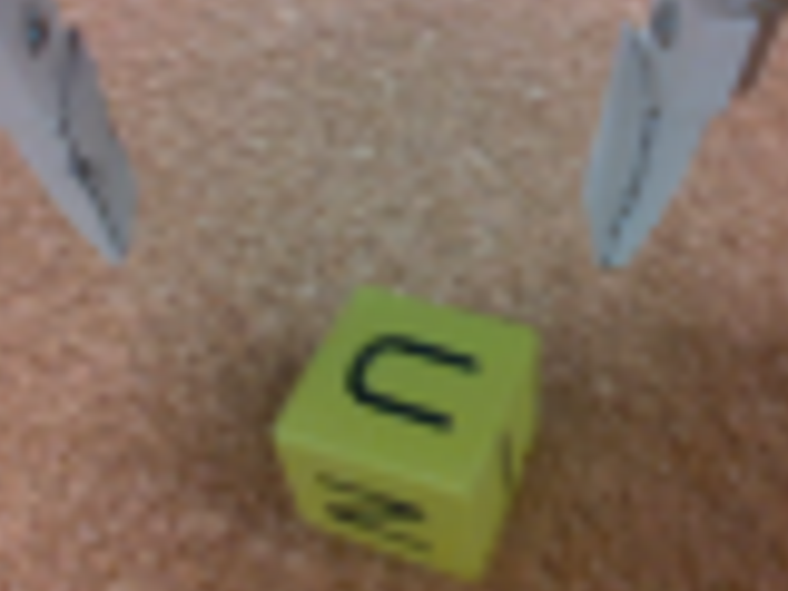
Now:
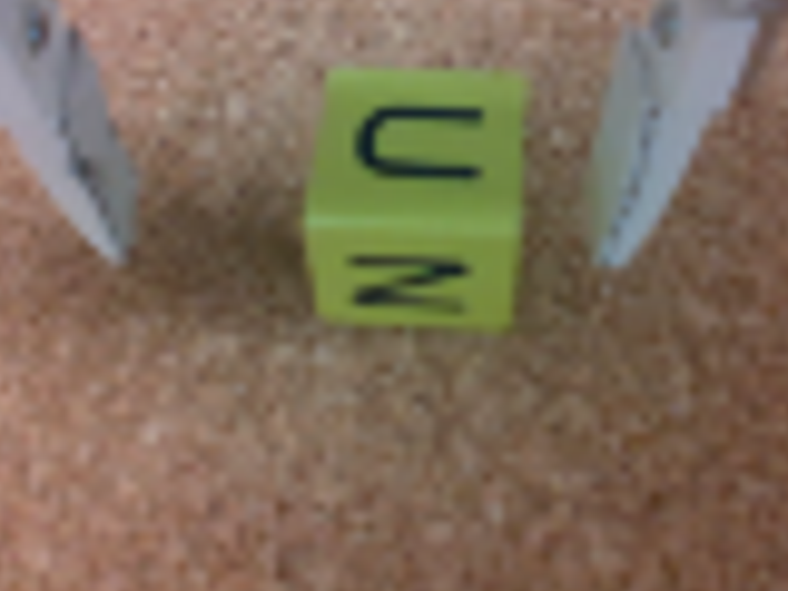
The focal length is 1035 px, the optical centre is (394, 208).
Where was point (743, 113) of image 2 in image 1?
out of view
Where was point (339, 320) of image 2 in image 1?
[319, 527]
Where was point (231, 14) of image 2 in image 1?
[326, 197]
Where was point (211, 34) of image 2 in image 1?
[302, 213]
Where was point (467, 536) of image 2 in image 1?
out of view
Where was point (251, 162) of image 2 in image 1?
[295, 345]
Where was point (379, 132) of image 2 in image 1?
[373, 360]
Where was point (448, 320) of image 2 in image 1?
[418, 556]
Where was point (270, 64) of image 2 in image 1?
[345, 252]
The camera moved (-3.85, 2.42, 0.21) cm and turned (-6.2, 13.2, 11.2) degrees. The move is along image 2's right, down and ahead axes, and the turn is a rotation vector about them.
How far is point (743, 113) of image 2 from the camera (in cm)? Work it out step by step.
Same point in image 1: out of view, so can't triangulate
Depth ≈ 21.8 cm
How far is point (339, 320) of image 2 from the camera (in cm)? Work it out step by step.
Same point in image 1: (319, 527)
Lens distortion: small
Without the rotation = (319, 527) rotated by (6.2, -13.2, -11.2) degrees = (132, 449)
Disparity in x = 132 − 339 = -207 px
Pixels from centre = 132 − 394 = -262 px
Depth = (focal length × move right − pixels from centre × move ahead) ÷ disparity = (1035 × (-3.85) − (-262) × 0.21) ÷ (-207) = (-3984.75 − (-55.02)) ÷ (-207) = -3929.73 ÷ (-207) = 19.0 cm
